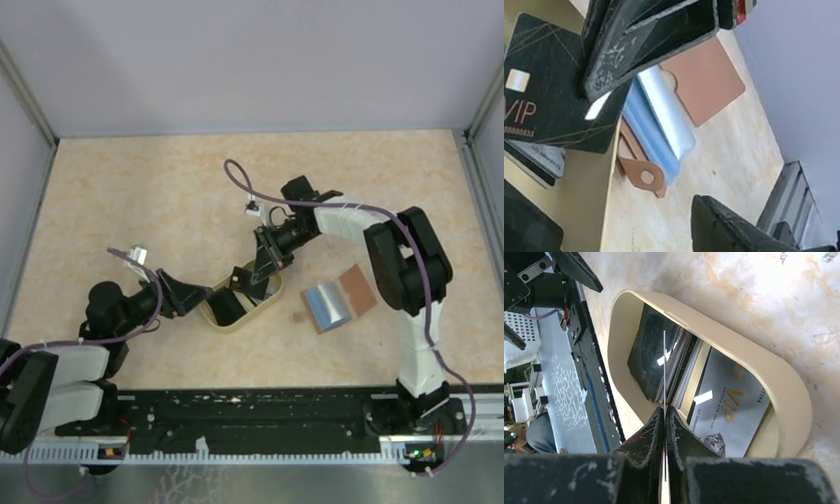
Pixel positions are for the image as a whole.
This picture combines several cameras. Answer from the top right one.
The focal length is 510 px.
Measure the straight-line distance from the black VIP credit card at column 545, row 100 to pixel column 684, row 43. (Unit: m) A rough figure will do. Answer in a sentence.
The segment joining the black VIP credit card at column 545, row 100 and pixel column 684, row 43 has a length of 0.08 meters.
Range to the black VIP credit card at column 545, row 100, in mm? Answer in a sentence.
The depth of the black VIP credit card at column 545, row 100 is 224 millimeters.
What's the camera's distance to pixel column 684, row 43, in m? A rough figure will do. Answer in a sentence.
From the lens, pixel column 684, row 43 is about 0.27 meters away.
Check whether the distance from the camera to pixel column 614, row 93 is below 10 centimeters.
no
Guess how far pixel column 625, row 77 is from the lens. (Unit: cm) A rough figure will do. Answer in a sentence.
Pixel column 625, row 77 sits 25 centimeters from the camera.
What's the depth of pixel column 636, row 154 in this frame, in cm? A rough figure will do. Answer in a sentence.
The distance between the lens and pixel column 636, row 154 is 38 centimeters.
